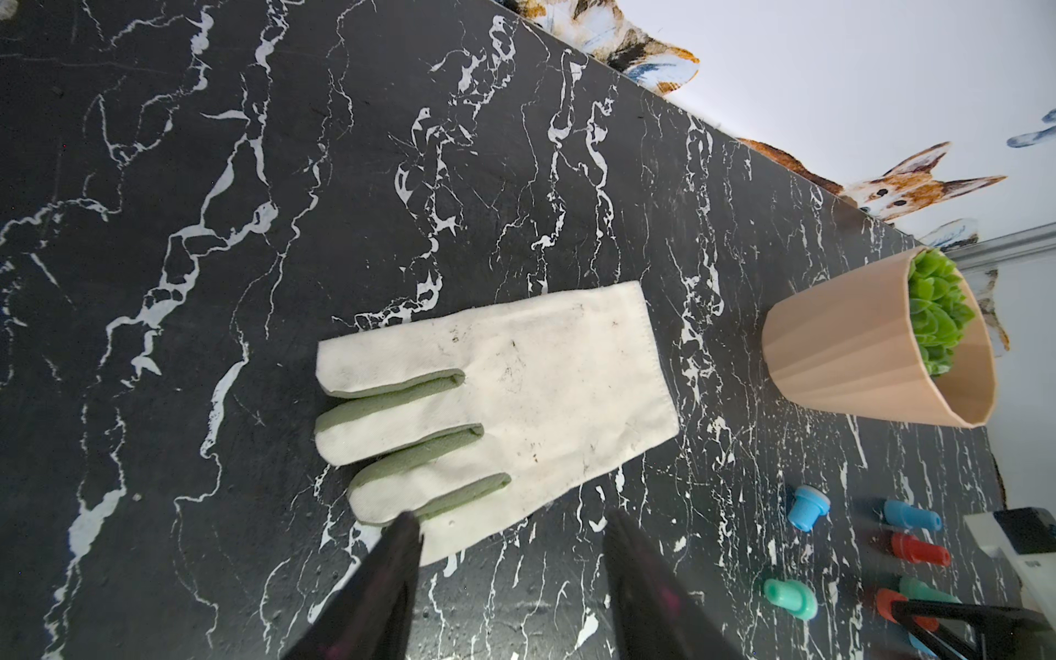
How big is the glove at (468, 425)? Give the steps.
Real size ~ 25.1 cm
Opposite edges: (333, 464), (661, 371)
Apparent size = sqrt((661 - 333)**2 + (464 - 371)**2) = 341 px
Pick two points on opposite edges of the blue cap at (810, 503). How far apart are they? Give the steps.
Real size ~ 3.8 cm
Opposite edges: (803, 530), (815, 488)
Apparent size = sqrt((815 - 803)**2 + (530 - 488)**2) = 44 px
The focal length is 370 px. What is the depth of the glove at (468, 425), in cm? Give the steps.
Distance from the camera = focal length * real size / apparent size = 370 * 25.1 / 341 = 27.2 cm
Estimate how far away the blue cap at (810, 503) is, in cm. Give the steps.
Distance from the camera = focal length * real size / apparent size = 370 * 3.8 / 44 = 32.0 cm
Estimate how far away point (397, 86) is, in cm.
27.5
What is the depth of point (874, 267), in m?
0.309
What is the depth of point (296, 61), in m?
0.248
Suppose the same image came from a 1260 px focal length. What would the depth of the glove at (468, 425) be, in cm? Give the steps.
Distance from the camera = focal length * real size / apparent size = 1260 * 25.1 / 341 = 92.7 cm
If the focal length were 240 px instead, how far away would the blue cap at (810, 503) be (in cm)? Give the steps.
Distance from the camera = focal length * real size / apparent size = 240 * 3.8 / 44 = 20.7 cm
